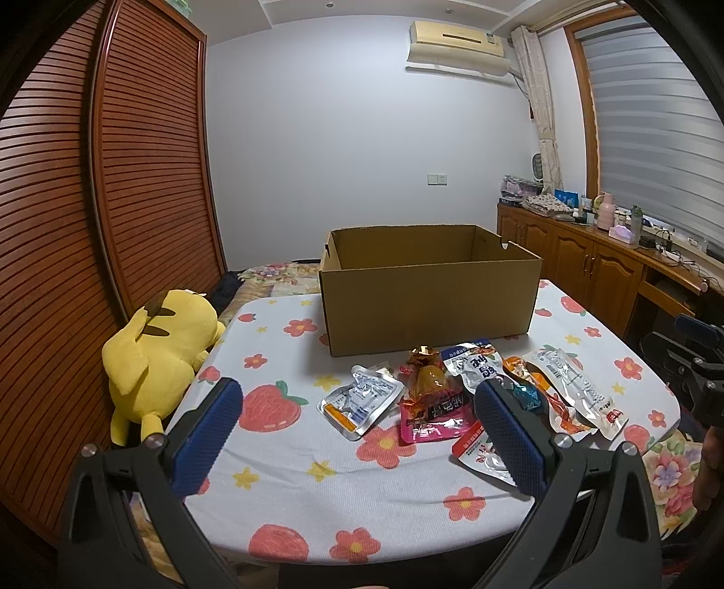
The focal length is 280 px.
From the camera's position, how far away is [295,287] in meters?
1.27

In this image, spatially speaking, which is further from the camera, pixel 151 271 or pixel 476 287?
pixel 151 271

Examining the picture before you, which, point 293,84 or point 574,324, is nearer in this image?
point 574,324

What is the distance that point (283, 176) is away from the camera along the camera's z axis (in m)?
1.98

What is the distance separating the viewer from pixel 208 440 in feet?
0.24

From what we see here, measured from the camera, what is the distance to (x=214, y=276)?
1.17 meters

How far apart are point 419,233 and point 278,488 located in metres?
0.49

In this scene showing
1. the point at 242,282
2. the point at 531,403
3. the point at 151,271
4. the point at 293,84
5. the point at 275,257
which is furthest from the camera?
the point at 275,257

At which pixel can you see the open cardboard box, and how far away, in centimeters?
[430, 299], 33.7 centimeters

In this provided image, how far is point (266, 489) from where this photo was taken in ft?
0.64

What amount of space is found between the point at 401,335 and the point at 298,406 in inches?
6.22

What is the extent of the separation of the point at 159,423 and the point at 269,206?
1.95 meters

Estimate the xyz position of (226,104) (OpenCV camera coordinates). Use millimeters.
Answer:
(-1075, -1576, 1641)

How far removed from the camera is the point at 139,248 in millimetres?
635

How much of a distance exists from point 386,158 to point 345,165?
12.96 inches

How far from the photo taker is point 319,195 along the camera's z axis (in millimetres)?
2080

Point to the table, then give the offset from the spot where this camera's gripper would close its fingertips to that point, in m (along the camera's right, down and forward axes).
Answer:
(281, 458), offset (-0.075, 0.115, 0.096)

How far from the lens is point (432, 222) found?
224.8 cm

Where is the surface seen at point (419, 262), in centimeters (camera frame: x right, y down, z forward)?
(12.0, -7.8, 55.3)
